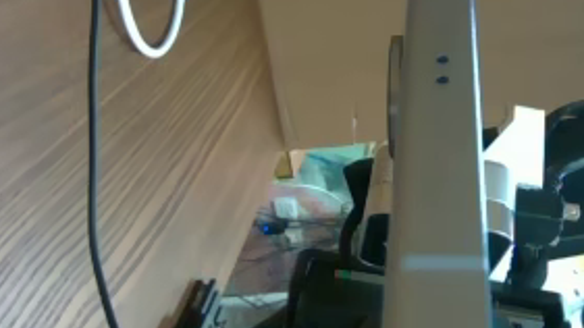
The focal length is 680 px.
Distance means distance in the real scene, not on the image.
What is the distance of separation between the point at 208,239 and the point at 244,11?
1.010 feet

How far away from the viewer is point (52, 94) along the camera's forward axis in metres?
0.480

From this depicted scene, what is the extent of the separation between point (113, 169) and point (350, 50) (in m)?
0.476

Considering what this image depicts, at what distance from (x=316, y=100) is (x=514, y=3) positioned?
0.317m

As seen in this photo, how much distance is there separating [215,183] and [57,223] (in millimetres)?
280

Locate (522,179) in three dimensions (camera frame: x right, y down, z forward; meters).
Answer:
(0.068, 0.005, 0.191)

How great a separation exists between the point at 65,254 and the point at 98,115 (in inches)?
4.12

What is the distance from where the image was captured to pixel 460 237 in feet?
0.258

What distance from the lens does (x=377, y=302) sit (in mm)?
230

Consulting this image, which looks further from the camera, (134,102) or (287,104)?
(287,104)

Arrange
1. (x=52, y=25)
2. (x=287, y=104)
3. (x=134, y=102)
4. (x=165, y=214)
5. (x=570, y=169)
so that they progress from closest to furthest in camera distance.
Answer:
1. (x=570, y=169)
2. (x=52, y=25)
3. (x=134, y=102)
4. (x=165, y=214)
5. (x=287, y=104)

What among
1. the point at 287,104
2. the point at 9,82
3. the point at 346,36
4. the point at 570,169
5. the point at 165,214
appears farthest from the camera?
the point at 287,104

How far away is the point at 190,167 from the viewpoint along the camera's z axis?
693 millimetres

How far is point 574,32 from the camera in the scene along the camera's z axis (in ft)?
2.860

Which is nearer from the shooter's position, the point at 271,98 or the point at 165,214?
the point at 165,214

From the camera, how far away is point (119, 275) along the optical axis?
21.91 inches

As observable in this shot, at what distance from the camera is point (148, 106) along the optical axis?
60.9cm

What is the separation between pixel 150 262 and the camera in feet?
1.987

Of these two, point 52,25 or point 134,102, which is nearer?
point 52,25

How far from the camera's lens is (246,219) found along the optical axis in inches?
33.38

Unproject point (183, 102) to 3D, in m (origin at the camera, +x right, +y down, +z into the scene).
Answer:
(-0.100, -0.060, 0.682)

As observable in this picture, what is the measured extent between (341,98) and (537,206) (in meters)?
0.806

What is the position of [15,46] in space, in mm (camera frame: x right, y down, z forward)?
(-163, -72, 445)
